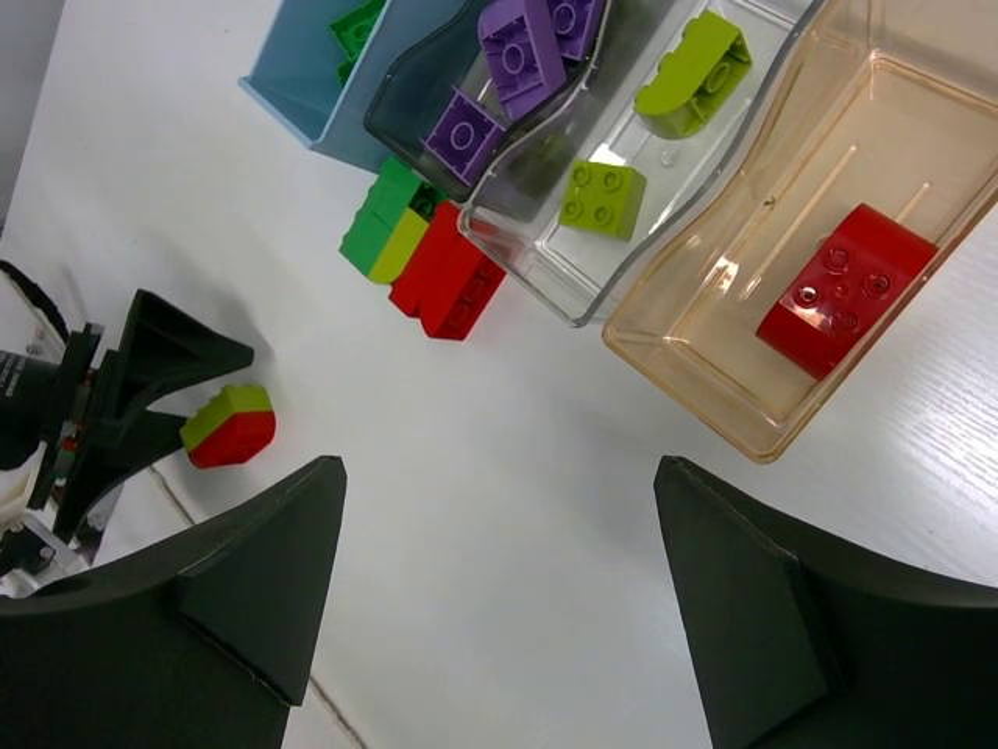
Q: State the lateral offset of the red block at (870,258) with respect to the gripper tips.
1: 13.2 cm left
2: 13.2 cm right
A: 2
Q: How far in front of the end effector tip, along its axis, is the purple lego at (518,38)?
1: 91.8 cm
2: 23.7 cm
3: 58.4 cm
4: 37.2 cm
A: 2
Q: By how much should the gripper move forward to bring its tips level with the red block at (870,258)?
1: 9.3 cm
2: 43.9 cm
3: 20.2 cm
4: 95.7 cm
A: 1
Q: How far left or right of the fingertips is the purple lego at (518,38)?
A: 0.9 cm right
